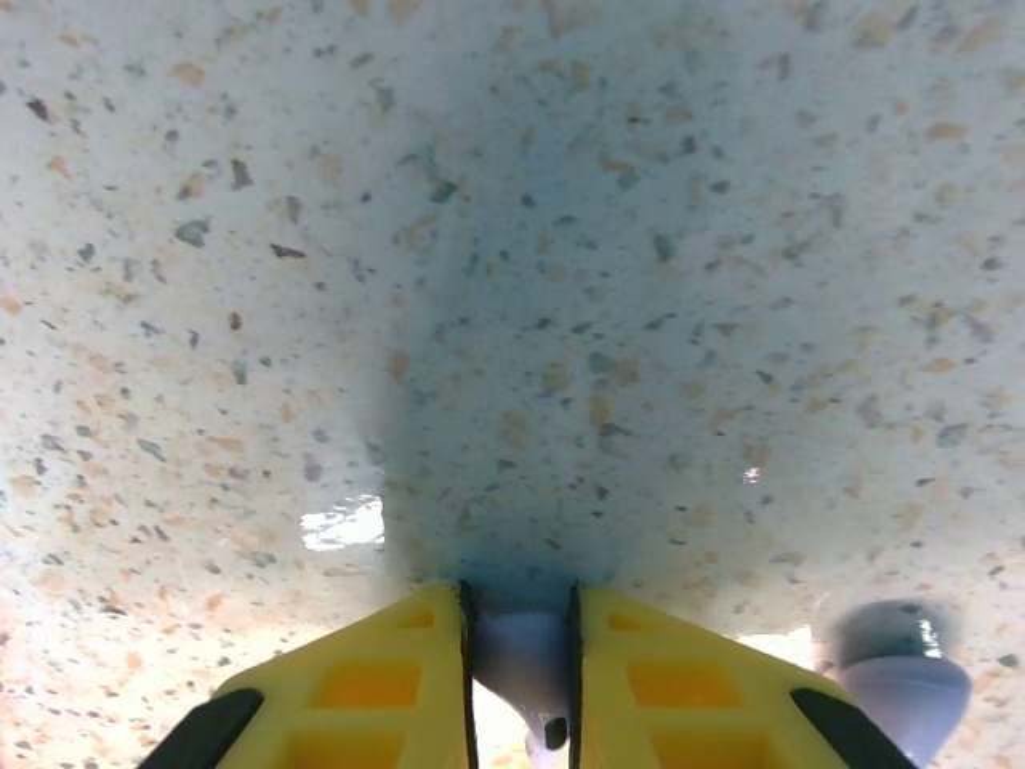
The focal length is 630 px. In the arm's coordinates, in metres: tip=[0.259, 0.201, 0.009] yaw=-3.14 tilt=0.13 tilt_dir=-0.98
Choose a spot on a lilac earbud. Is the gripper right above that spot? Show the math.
Lilac earbud: at (521, 662)
Spot straight below the gripper: (524, 623)
Gap right in the image ≈ 0.000 m
Gap up in the image ≈ 0.001 m
Image right, in the arm's axes = (cos(yaw), sin(yaw)) = (cos(-3.14), sin(-3.14)) = (-1.000, -0.002)
Image up, in the arm's axes = (-sin(yaw), cos(yaw)) = (0.002, -1.000)
Move = gap right · image right + gap up · image up = 0.000 · (-1.000, -0.002) + 0.001 · (0.002, -1.000) = (0.000, -0.001) m
New position = tip + move = (0.259, 0.201) + (0.000, -0.001) = (0.259, 0.200) m
Length of the move = √(0.000² + (-0.001)²) = 0.001 m
Lined up (within 0.02 m)? 0.001 < 0.02, so yes
